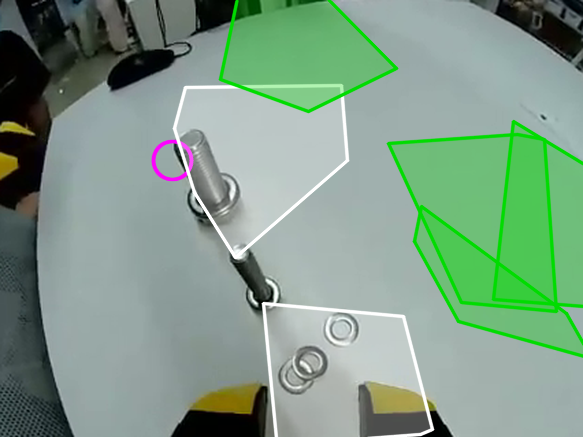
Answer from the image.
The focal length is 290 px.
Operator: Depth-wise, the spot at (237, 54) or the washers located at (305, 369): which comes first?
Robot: washers located at (305, 369)
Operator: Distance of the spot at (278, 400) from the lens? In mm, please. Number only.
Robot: 133
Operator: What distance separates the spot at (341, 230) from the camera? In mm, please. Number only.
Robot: 186
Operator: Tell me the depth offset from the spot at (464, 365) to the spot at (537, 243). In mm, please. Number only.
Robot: 36
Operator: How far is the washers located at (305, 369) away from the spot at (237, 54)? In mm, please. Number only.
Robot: 387
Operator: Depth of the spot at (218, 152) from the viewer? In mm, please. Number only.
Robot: 239
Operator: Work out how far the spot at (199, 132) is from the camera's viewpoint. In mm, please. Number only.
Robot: 151
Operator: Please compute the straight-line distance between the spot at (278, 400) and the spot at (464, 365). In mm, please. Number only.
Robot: 111
